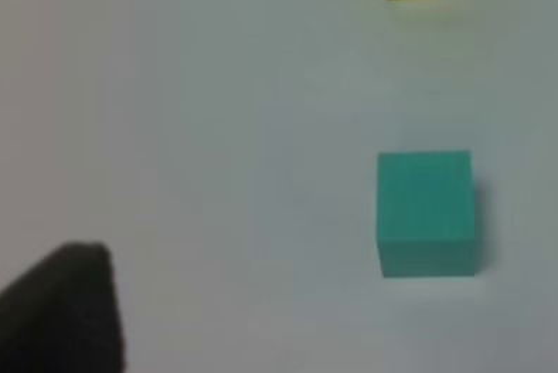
**Question:** How far should the jaws open to grab the teal cube seen at (426,189)?
[A] 0.04 metres
[B] 0.06 metres
[C] 0.09 metres
[D] 0.13 metres
**Answer:** [A]

